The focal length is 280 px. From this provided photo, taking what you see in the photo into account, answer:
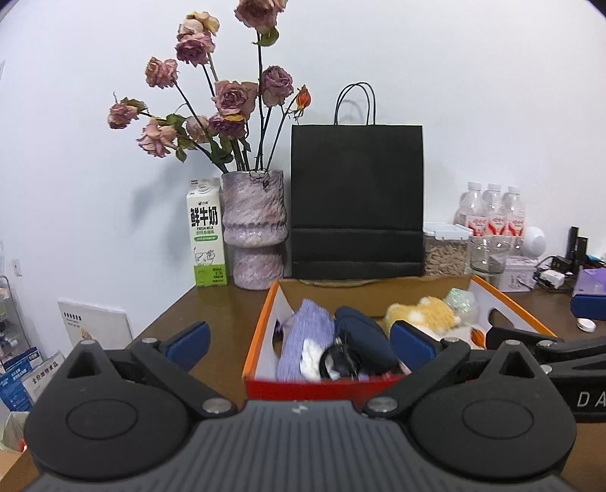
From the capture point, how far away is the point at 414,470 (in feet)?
0.122

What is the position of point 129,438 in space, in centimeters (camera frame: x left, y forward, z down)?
(3.5, 4.1, 3.8)

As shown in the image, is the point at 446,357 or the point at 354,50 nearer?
the point at 446,357

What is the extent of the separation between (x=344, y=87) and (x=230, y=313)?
1.760 feet

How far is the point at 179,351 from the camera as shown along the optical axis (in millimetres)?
108

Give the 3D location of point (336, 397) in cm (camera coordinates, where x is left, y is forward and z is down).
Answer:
(-2.9, 20.9, 11.7)

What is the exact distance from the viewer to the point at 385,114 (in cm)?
56.6

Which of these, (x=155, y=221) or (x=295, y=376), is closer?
(x=295, y=376)

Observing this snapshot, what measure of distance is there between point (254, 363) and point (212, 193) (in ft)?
1.401

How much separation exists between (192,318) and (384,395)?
0.459 meters

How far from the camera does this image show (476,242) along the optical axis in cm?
52.1

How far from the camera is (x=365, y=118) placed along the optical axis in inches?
22.61

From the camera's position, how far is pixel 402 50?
0.512 meters

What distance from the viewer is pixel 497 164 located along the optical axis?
553 mm

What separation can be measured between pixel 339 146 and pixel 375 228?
6.69 inches

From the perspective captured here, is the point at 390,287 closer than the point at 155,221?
Yes

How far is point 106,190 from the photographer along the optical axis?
0.697m

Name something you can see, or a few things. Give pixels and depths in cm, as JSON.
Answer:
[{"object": "milk carton", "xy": [206, 242], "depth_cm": 58.6}, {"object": "navy case", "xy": [360, 333], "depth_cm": 28.4}, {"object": "black paper bag", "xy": [356, 201], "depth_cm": 51.9}, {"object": "lilac pouch", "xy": [307, 333], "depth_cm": 31.8}, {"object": "open cardboard box", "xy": [265, 315], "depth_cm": 31.6}]
